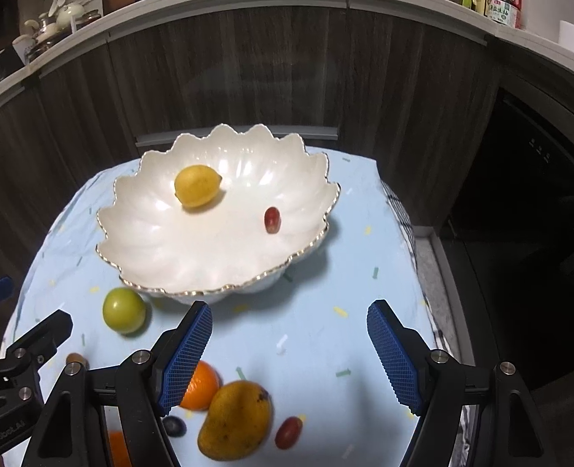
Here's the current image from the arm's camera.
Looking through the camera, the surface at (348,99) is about 54.7 centimetres away.
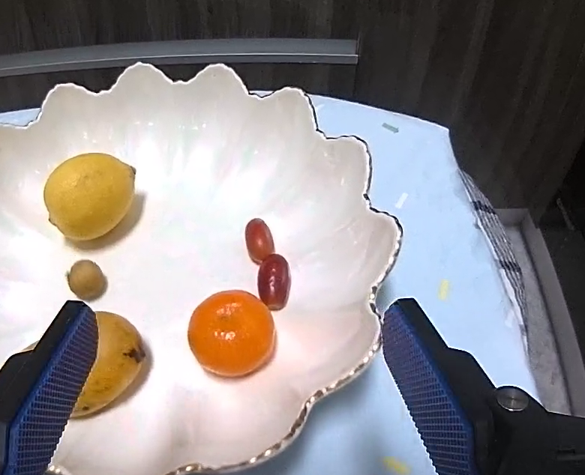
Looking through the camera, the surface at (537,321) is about 79.8 centimetres away.
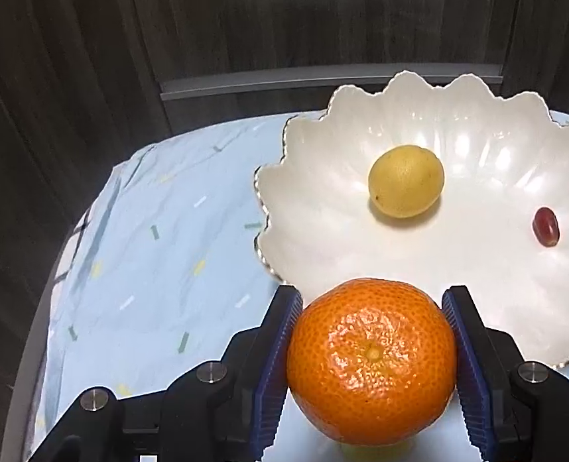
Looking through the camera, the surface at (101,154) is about 77.5 centimetres away.
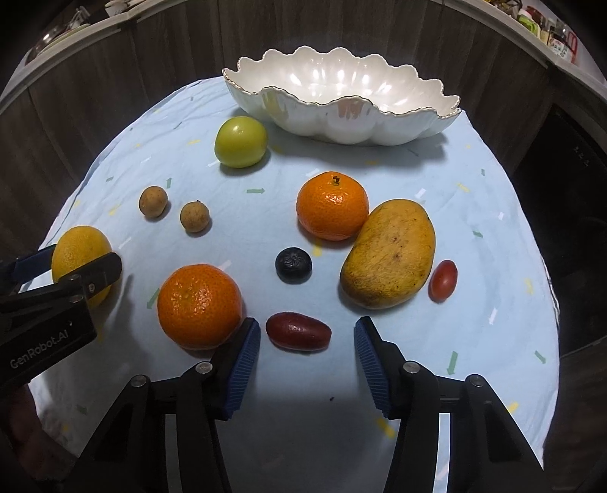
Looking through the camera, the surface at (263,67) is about 24.8 centimetres away.
